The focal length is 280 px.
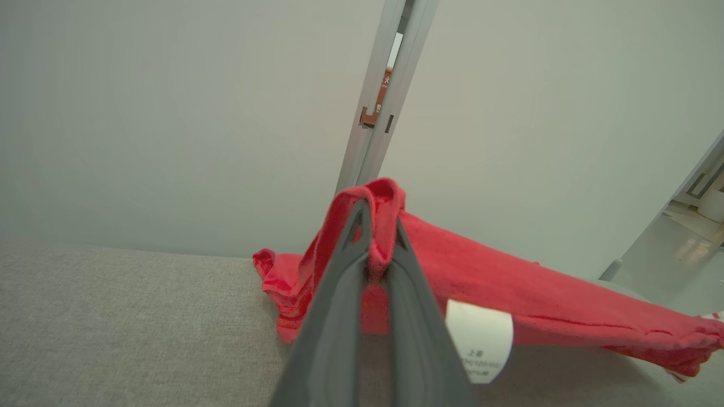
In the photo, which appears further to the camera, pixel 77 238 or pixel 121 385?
pixel 77 238

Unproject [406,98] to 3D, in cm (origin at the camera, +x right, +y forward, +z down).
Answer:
(8.3, 49.9, -17.6)

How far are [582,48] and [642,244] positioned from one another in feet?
2.742

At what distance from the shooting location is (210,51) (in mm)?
405

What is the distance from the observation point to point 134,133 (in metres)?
0.436

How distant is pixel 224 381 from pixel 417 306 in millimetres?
179

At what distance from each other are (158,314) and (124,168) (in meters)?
0.383

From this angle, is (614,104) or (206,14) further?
(614,104)

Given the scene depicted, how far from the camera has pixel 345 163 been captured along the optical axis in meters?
0.538

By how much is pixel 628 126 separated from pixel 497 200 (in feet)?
1.186

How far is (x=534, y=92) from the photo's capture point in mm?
543

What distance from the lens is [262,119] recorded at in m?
0.467

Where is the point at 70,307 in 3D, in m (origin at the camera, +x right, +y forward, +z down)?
(-0.210, 0.188, 0.082)

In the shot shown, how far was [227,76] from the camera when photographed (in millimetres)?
425

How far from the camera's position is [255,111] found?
459 mm

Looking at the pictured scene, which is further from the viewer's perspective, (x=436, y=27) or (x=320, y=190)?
(x=320, y=190)

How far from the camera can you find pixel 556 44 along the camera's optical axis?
50.3 cm
